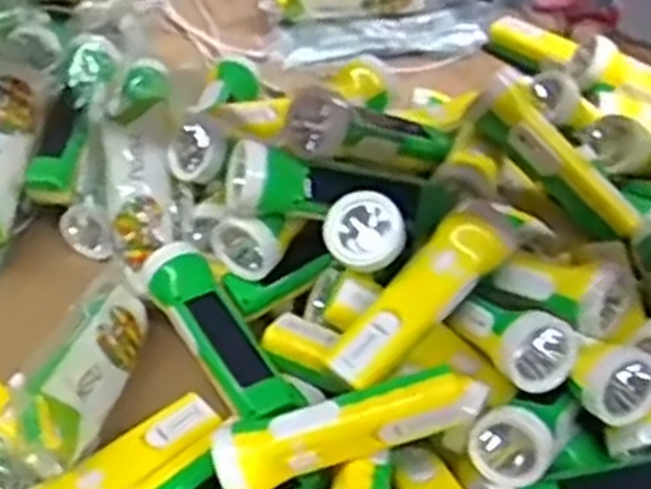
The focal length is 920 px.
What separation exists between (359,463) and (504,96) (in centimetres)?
32.3

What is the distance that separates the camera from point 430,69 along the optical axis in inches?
43.30

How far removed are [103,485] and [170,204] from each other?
0.802 ft

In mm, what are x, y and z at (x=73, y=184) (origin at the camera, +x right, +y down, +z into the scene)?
(-220, -51, 807)

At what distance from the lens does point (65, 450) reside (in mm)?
611

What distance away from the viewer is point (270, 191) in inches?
27.33

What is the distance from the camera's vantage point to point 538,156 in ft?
2.540

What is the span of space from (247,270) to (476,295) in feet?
0.579

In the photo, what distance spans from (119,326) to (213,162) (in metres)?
0.150

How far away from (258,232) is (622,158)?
1.202ft

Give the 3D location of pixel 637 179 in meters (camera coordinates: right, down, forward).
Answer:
(0.283, -0.056, 0.882)

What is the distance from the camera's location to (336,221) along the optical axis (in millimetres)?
665

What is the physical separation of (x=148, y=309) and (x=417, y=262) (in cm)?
23.0

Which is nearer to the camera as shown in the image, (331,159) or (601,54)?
(331,159)

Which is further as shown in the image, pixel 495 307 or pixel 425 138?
pixel 425 138

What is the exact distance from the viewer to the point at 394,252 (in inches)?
26.25

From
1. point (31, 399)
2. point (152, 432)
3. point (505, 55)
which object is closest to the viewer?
point (31, 399)

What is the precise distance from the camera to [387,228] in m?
0.668

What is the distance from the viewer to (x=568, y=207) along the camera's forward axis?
787 millimetres

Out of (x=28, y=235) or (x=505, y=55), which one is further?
(x=505, y=55)

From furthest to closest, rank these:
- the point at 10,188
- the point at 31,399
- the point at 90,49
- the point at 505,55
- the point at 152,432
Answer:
the point at 505,55 > the point at 90,49 > the point at 10,188 > the point at 152,432 > the point at 31,399

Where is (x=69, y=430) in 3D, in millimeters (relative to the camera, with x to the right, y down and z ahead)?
(-175, 127, 611)

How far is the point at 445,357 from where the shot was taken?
0.712 metres
